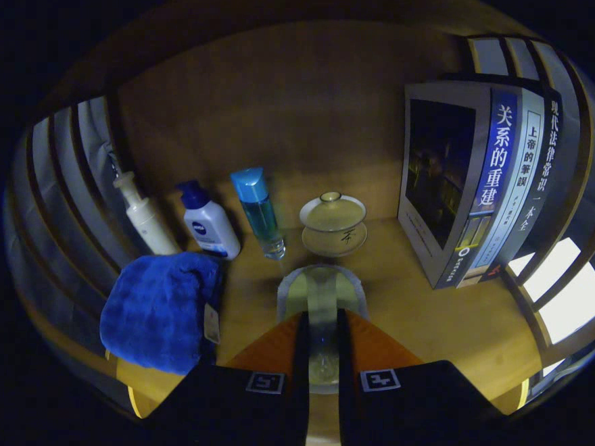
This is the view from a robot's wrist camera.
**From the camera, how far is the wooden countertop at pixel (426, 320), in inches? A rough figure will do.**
7 inches.

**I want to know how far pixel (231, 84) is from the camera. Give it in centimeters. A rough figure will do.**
23 centimeters.

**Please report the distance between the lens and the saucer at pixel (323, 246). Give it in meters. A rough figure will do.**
0.29 meters.

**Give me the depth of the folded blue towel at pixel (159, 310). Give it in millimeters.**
191 millimeters.

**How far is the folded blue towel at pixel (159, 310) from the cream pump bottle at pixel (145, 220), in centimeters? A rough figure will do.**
17 centimeters.

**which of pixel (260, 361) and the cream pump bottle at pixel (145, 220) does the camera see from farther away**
The cream pump bottle at pixel (145, 220).

